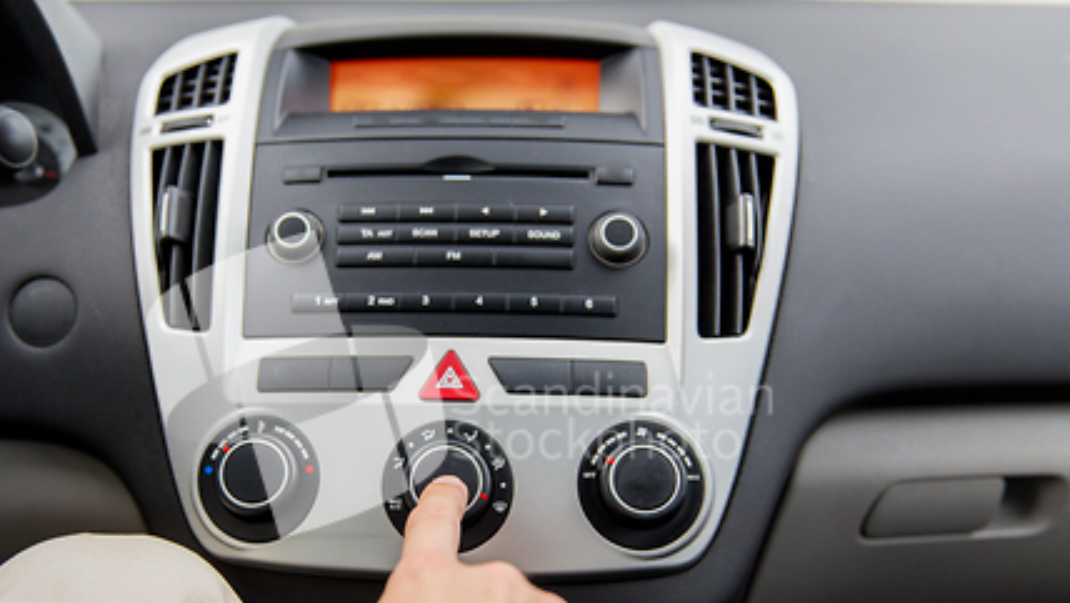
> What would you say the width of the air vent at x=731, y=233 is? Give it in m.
0.03 metres.
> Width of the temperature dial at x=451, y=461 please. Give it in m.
0.06 metres.
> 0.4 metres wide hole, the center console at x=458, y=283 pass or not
Yes.
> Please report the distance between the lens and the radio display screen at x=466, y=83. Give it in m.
0.45 metres.
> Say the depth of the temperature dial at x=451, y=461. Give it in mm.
375 millimetres.
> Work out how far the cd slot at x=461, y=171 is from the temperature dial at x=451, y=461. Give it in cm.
14 centimetres.
